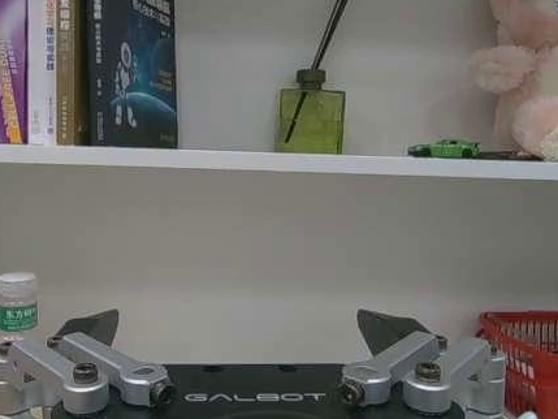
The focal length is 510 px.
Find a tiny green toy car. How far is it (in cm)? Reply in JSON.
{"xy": [449, 148], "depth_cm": 59.7}
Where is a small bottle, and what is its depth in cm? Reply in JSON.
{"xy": [310, 111], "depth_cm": 70.7}
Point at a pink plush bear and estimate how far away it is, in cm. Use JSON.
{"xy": [546, 70], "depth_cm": 64.5}
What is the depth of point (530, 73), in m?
0.654
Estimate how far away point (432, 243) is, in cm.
77.1
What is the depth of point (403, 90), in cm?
74.7
